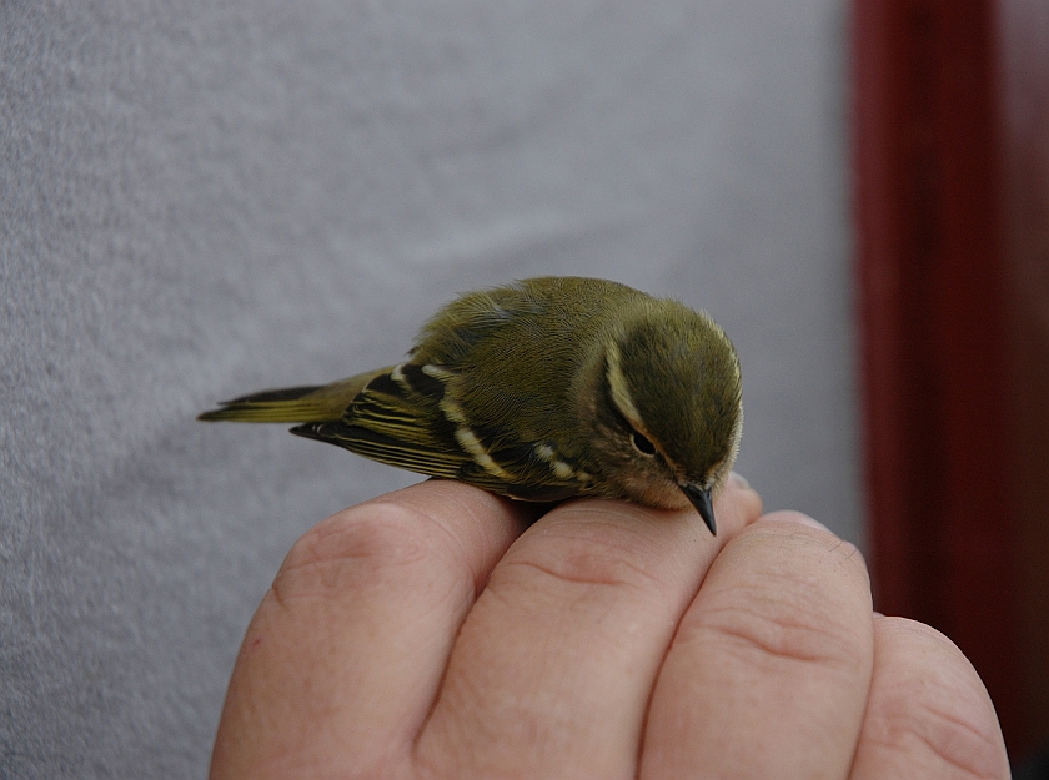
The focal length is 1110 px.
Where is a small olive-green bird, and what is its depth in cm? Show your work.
Location: (541, 397)
Endpoints: (200, 416), (739, 397)
Size in pixels = √((739 − 200)² + (416 − 397)²) = 539 px
Actual size ≈ 6.3 cm
Distance = focal length × actual size ÷ size in pixels = 1110 × 6.3 ÷ 539 = 13.0 cm
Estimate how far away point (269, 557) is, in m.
0.144
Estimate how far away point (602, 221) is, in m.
0.182
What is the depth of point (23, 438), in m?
0.110
